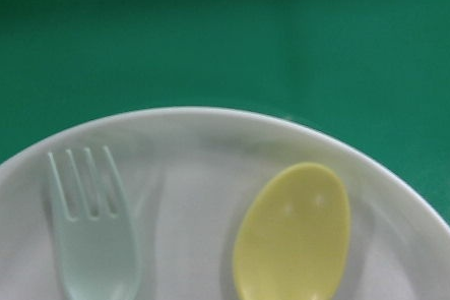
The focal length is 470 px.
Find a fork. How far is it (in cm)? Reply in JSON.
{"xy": [101, 263], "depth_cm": 14.6}
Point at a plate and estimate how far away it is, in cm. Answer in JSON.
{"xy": [420, 282], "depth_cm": 14.4}
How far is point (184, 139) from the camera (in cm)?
13.9
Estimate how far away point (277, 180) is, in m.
0.141
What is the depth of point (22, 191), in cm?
14.3
